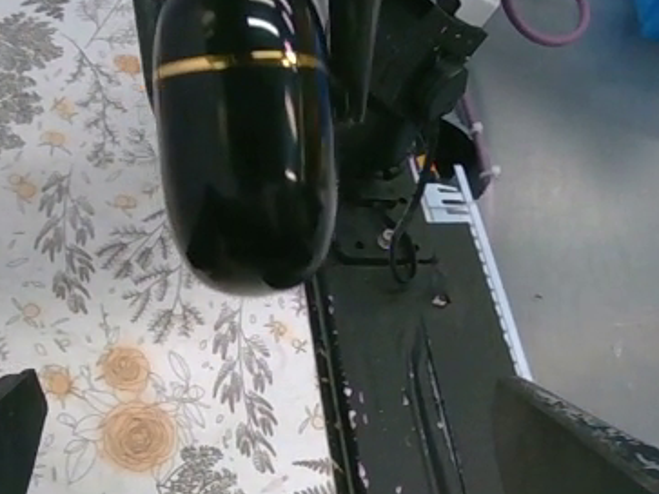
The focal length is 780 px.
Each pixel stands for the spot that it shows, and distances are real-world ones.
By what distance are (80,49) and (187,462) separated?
1.060 ft

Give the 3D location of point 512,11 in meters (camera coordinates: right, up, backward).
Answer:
(0.165, 0.212, -0.737)

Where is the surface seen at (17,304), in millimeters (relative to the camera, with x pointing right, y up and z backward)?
(-181, -33, -439)

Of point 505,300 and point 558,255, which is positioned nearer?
point 505,300

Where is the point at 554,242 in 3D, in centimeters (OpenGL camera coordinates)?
(16.5, 0.2, -59.1)

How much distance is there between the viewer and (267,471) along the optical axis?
425mm

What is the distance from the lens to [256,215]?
0.09m

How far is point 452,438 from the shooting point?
0.47m

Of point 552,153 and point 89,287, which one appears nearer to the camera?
point 89,287

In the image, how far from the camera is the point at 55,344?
432 millimetres

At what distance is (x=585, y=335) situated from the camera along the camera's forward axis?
54.7cm

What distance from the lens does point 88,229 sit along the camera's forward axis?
0.48 m

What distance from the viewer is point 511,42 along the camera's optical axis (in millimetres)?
725

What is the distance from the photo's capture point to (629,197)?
2.116 ft

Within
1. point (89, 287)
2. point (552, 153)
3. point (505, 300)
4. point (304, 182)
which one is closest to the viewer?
point (304, 182)

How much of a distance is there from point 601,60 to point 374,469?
1.583ft

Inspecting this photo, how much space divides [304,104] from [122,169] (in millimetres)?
445

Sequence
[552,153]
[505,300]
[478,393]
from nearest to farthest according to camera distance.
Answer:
1. [478,393]
2. [505,300]
3. [552,153]

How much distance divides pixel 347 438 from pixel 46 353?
0.590 feet

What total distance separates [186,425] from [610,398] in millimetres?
281

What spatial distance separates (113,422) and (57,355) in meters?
0.05

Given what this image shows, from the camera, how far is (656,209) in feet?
2.12

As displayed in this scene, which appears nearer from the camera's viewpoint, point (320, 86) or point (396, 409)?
point (320, 86)
